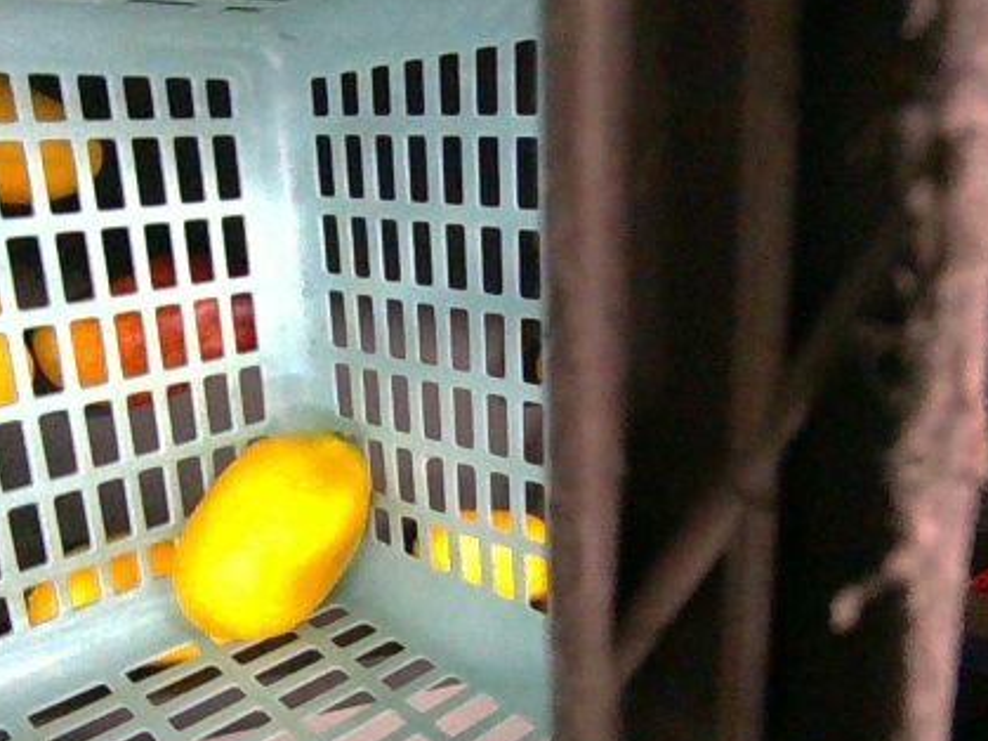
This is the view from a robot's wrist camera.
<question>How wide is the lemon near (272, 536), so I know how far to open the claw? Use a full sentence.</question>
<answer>The estimated width of the lemon near (272, 536) is 55 millimetres.</answer>
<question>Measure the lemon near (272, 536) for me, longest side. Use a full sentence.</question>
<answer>The real-world length of the lemon near (272, 536) comes to approximately 81 millimetres.</answer>
